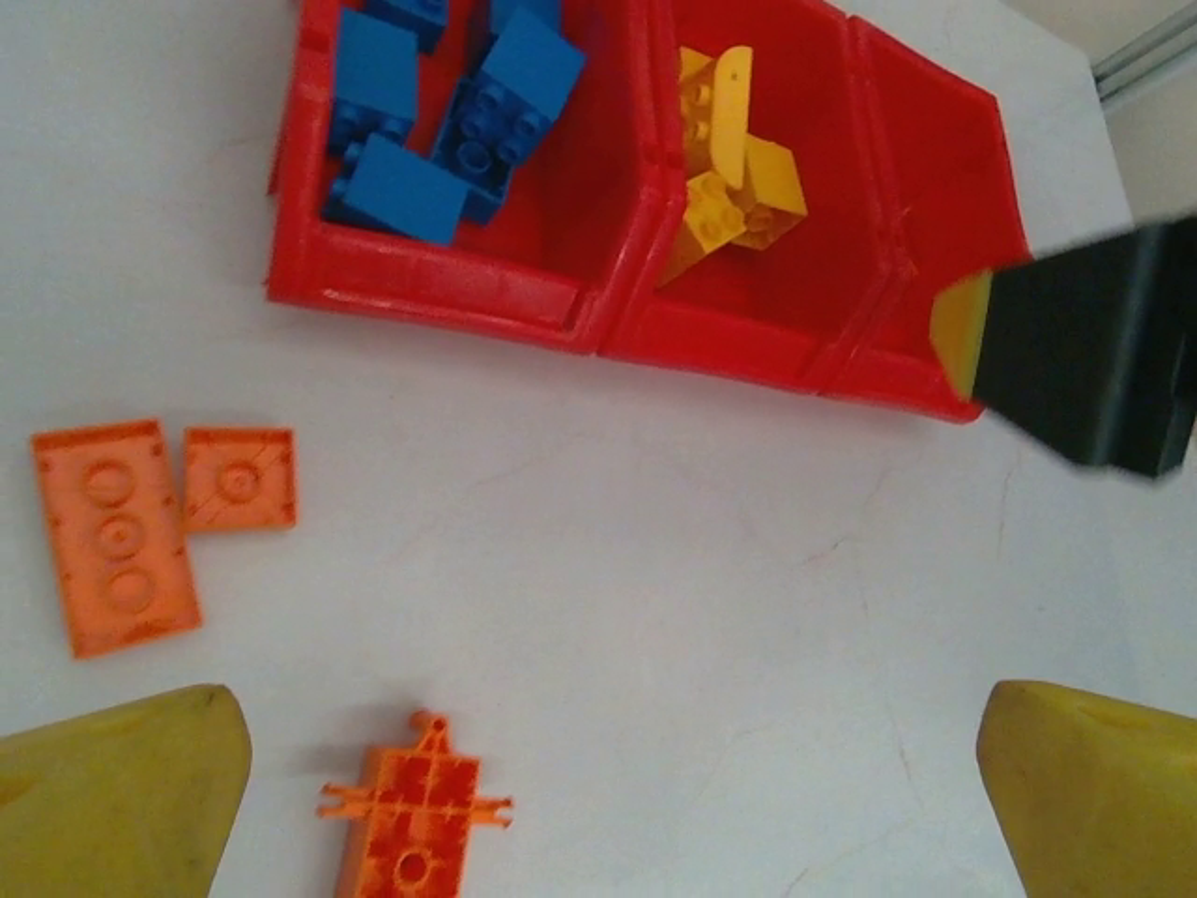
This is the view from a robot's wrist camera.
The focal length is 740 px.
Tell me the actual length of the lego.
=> I'd put the lego at 0.063 metres.
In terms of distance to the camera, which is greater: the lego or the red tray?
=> The red tray is the more distant one.
